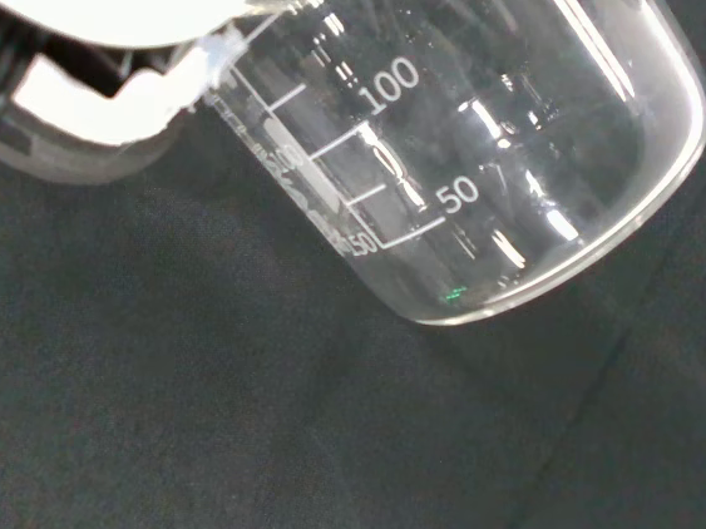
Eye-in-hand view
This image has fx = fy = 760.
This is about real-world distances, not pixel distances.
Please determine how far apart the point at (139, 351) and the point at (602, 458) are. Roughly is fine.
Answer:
~223 mm
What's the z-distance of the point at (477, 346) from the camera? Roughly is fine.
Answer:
The camera is 323 mm from the point at (477, 346).
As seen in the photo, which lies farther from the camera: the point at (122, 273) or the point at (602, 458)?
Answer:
The more distant is the point at (602, 458).
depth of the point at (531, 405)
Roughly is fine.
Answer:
Approximately 339 mm.
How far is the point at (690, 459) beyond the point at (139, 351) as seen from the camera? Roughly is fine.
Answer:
Something like 126 mm.
